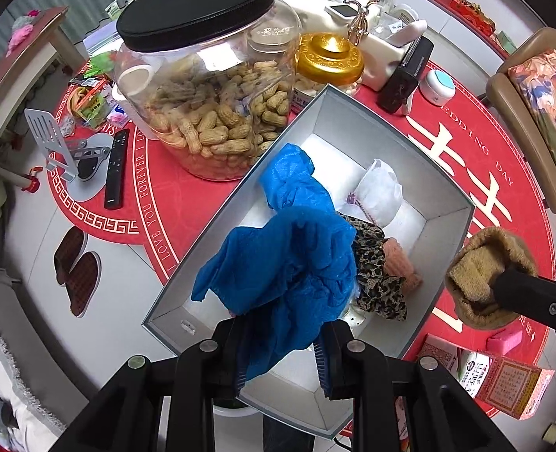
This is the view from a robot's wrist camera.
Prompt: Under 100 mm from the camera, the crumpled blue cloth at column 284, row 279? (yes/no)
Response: Yes.

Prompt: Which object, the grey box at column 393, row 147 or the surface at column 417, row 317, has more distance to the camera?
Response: grey box at column 393, row 147

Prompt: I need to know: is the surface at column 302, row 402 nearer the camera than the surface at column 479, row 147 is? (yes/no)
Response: Yes.

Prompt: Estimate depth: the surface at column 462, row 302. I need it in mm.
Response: 94

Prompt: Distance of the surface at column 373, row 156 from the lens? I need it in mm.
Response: 263

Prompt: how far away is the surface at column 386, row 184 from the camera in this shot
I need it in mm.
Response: 234

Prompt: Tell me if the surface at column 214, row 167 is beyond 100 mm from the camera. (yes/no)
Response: Yes.

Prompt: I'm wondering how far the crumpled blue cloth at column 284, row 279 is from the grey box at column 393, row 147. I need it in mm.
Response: 211

